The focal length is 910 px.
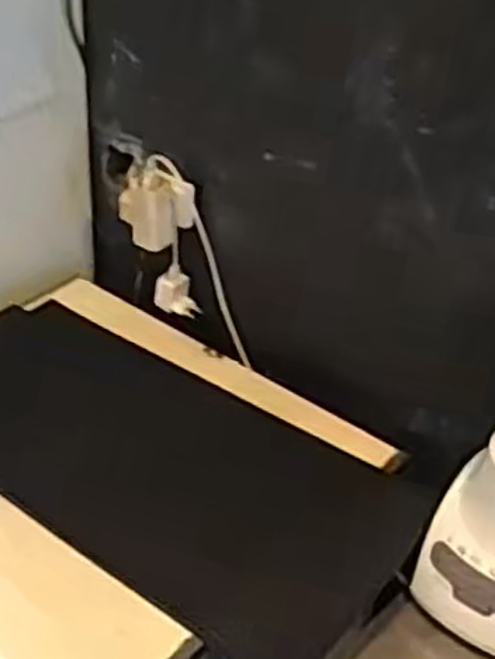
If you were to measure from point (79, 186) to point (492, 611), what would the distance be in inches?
31.36

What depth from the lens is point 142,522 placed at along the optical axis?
1.241 m

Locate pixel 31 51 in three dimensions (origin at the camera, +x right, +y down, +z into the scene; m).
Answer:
(-0.278, -0.356, 1.146)

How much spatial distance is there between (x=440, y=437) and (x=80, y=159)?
2.052ft

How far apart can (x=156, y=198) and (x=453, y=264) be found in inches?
15.03

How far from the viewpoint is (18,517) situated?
3.062 ft

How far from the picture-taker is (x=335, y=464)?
1.295m

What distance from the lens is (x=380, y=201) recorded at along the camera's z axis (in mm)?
1035

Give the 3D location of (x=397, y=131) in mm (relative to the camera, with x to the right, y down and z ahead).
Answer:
(148, -202, 971)

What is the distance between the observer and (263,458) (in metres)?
1.266

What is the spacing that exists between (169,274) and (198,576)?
421 millimetres

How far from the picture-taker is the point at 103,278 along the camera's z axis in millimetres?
1421

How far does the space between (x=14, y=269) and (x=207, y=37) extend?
16.35 inches

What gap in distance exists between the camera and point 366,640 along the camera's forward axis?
96.1 cm

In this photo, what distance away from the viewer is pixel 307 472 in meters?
1.284

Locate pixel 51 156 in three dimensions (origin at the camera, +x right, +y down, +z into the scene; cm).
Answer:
(-27.4, -24.0, 124.1)

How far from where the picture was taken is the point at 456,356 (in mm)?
1079
